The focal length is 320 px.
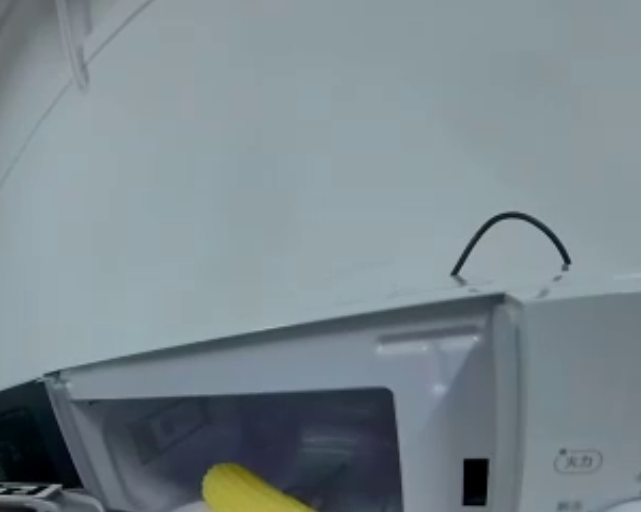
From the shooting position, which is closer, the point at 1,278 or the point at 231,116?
the point at 231,116

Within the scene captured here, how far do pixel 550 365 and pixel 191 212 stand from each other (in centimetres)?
84.6

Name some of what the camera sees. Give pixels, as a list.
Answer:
- corn [257, 498]

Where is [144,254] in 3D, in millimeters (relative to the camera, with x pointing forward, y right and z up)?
(871, -508, 25)

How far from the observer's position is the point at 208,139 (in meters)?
0.797

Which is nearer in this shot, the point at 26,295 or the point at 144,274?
the point at 144,274

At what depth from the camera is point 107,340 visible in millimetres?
942

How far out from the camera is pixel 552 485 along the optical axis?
6.6 cm

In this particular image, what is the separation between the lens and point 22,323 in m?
1.205

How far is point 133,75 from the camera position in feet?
2.970

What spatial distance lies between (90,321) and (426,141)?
1158 mm

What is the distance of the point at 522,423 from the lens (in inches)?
2.90

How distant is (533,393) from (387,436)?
0.322 meters

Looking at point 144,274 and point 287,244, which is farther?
point 144,274

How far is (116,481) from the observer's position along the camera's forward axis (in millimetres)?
206

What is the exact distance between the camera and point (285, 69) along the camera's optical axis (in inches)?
28.80

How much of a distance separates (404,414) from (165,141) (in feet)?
3.093

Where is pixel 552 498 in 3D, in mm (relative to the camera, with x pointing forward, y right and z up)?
(66, 69, -61)
